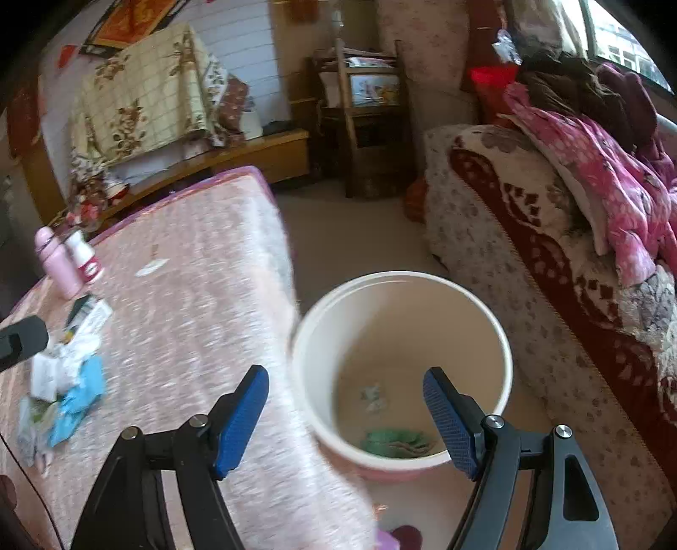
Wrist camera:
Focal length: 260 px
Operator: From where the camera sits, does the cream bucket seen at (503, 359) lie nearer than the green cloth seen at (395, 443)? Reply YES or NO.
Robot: YES
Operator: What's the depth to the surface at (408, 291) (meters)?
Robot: 0.375 metres
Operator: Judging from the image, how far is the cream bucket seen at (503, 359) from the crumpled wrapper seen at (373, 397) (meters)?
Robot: 0.266 metres
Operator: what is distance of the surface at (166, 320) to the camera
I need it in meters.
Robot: 0.238 metres
